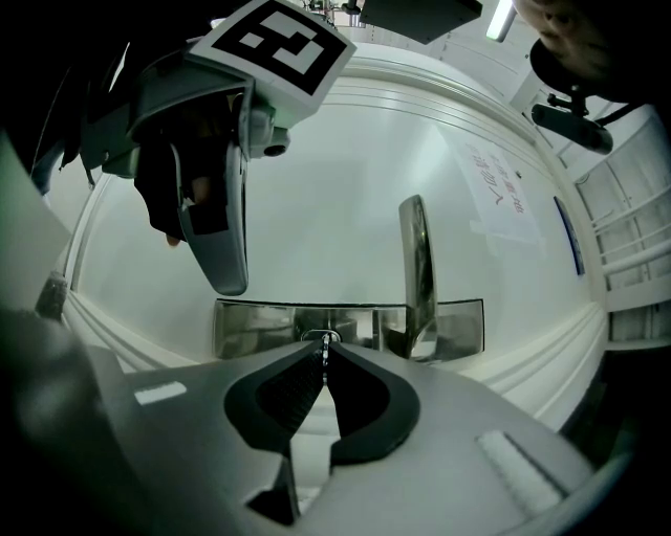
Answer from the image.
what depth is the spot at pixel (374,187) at Approx. 20.5 centimeters
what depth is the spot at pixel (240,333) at Approx. 15.0 centimeters
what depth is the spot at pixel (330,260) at Approx. 18.1 centimeters
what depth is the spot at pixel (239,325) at Approx. 15.2 centimeters
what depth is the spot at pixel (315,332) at Approx. 15.2 centimeters
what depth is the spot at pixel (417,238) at Approx. 11.6 centimeters
